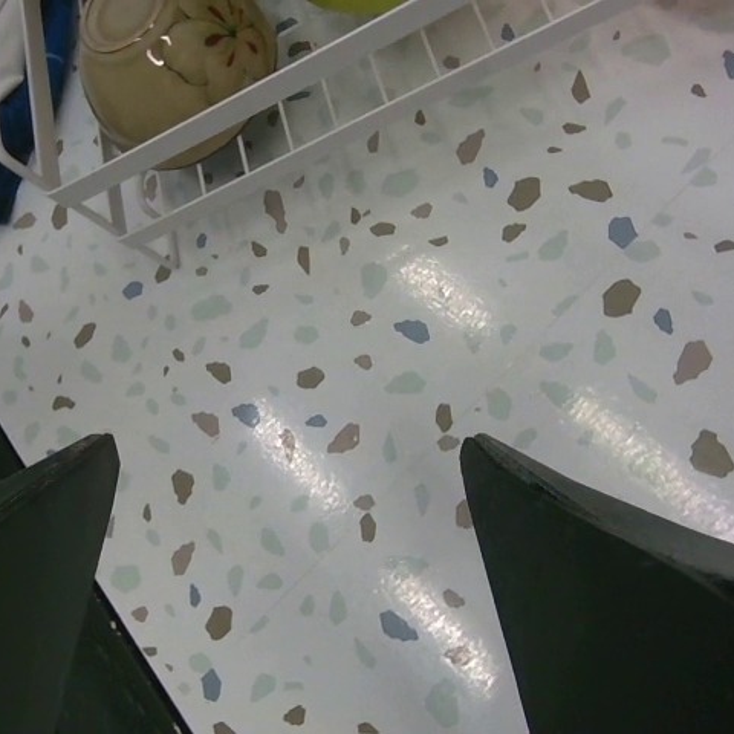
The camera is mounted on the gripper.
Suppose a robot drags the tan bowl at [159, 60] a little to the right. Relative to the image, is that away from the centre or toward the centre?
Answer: Toward the centre
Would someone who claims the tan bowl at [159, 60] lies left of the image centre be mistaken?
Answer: No
